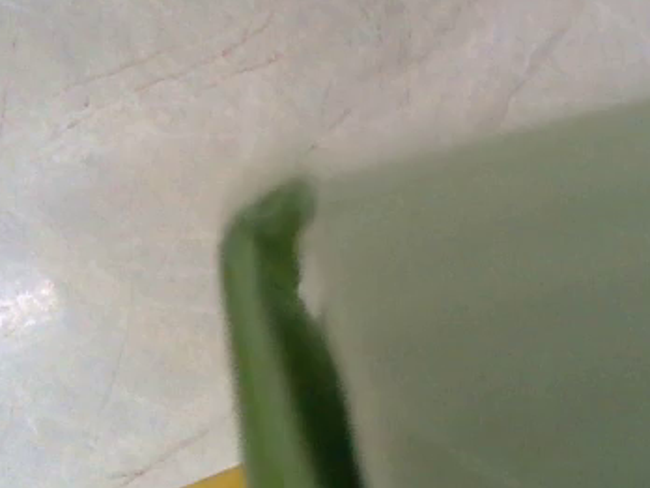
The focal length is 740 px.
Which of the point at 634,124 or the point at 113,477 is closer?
the point at 113,477

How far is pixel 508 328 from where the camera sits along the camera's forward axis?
17.9 cm

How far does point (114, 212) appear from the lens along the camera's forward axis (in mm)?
154

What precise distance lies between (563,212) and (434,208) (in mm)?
38

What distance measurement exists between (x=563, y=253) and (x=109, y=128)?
11.6 cm

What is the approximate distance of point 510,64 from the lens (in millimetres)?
182

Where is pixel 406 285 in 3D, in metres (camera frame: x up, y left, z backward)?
(-0.010, -0.020, -0.180)

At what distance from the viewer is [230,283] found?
175mm

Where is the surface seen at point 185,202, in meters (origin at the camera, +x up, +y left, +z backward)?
(0.009, 0.029, -0.160)

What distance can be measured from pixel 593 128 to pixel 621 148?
11 millimetres

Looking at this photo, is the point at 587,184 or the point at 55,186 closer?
the point at 55,186

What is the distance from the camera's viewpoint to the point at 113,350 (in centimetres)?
17.0

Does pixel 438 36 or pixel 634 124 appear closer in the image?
pixel 438 36

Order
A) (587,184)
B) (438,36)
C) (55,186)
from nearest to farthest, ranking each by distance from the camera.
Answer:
(55,186)
(438,36)
(587,184)

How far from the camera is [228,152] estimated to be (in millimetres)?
159

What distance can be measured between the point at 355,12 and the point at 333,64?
0.012 meters

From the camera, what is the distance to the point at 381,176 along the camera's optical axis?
18.0 cm

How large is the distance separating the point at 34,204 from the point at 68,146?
0.043 ft

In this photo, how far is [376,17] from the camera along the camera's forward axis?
0.159m

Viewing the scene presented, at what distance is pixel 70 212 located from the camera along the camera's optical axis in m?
0.150

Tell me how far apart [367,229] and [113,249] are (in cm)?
5.9

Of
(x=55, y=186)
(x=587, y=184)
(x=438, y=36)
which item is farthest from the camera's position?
(x=587, y=184)

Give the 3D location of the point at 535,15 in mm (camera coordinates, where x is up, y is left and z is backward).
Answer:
(58, -53, -179)
